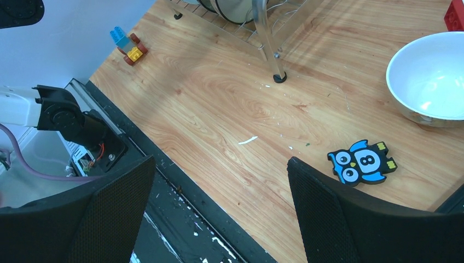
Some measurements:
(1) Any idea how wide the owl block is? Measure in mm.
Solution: 64
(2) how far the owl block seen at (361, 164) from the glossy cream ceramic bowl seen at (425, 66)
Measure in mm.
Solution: 149
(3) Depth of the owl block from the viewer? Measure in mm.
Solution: 292
